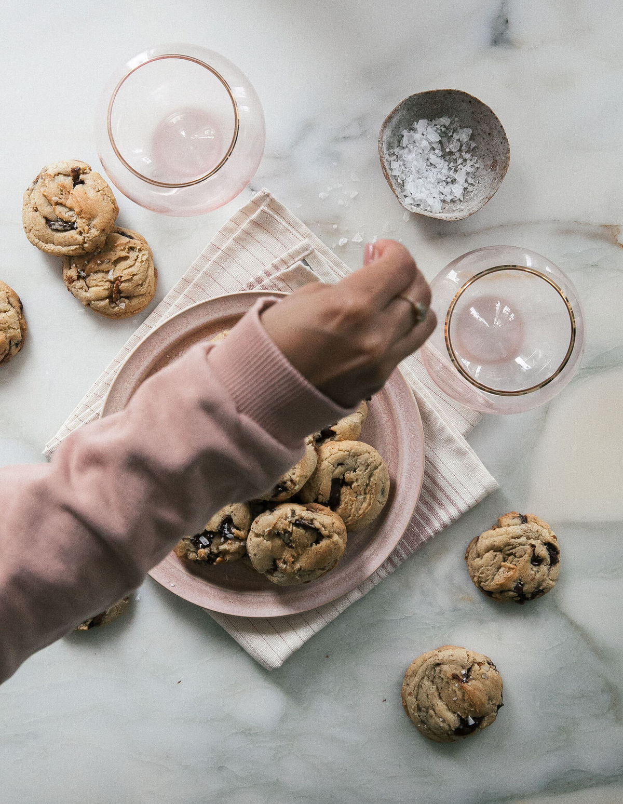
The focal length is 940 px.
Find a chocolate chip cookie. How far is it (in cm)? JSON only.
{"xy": [296, 543], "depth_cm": 62.1}
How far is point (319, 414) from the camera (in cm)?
43.9
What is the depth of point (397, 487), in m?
0.66
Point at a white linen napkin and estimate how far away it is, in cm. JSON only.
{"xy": [291, 267], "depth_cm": 65.9}
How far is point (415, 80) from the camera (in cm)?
69.8
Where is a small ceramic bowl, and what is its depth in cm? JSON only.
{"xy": [480, 136], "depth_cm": 68.1}
